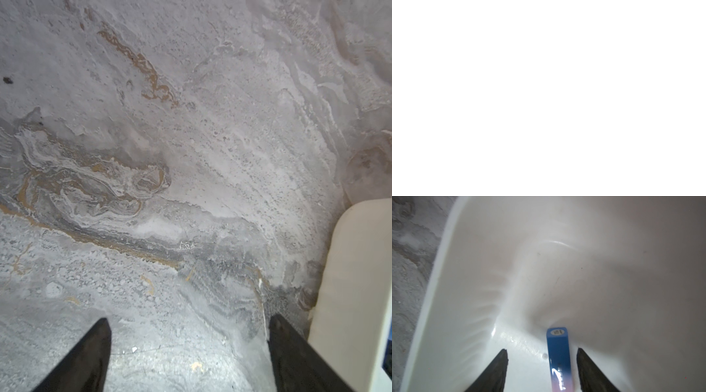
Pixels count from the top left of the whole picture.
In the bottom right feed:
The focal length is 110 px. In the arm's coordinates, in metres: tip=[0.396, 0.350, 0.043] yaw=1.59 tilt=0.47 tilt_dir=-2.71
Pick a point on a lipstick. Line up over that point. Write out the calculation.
Lipstick: pixel (560, 359)
Where the gripper would land: (547, 342)
Offset right in the picture ≈ 0.015 m
Offset up in the picture ≈ -0.001 m
Picture right, in the arm's axes = (cos(yaw), sin(yaw)) = (cos(1.59), sin(1.59)) = (-0.019, 1.000)
Picture up, in the arm's axes = (-sin(yaw), cos(yaw)) = (-1.000, -0.019)
Move = offset right * picture right + offset up * picture up = 0.015 * (-0.019, 1.000) + (-0.001) * (-1.000, -0.019) = (0.001, 0.015) m
Target = tip + move = (0.396, 0.350) + (0.001, 0.015) = (0.397, 0.365) m
Length of the move = sqrt(0.001^2 + 0.015^2) = 0.015 m
Lined up already (within 0.02 m)? 0.015 < 0.02, so yes
